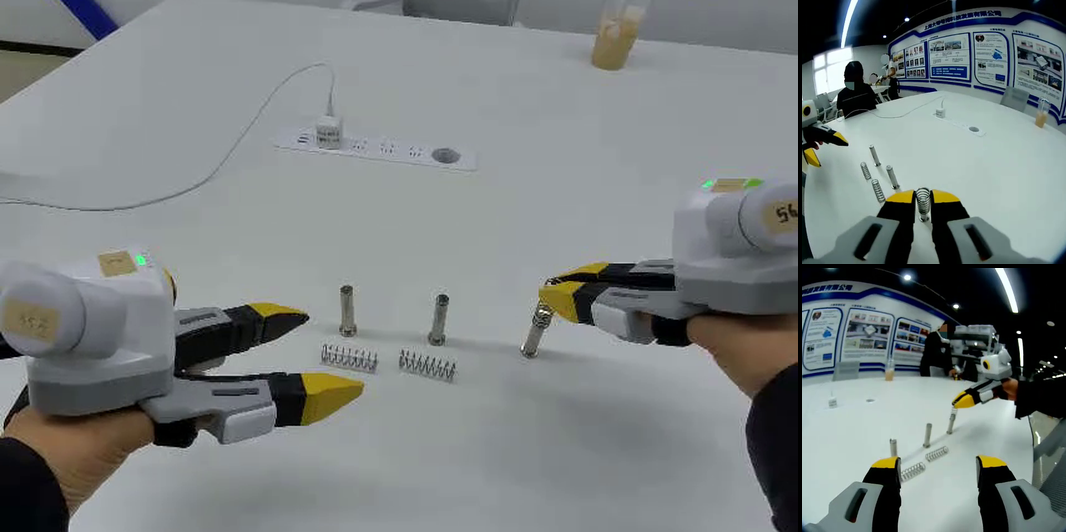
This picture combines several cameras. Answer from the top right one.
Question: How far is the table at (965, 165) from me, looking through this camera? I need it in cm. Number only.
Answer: 26.3

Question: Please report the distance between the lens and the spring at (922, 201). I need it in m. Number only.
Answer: 0.108

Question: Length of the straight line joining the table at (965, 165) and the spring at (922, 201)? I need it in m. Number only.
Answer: 0.177

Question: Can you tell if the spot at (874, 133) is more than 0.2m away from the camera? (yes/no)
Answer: yes

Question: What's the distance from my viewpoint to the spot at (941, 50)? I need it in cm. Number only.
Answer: 220.8

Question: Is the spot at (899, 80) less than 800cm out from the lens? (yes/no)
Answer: yes

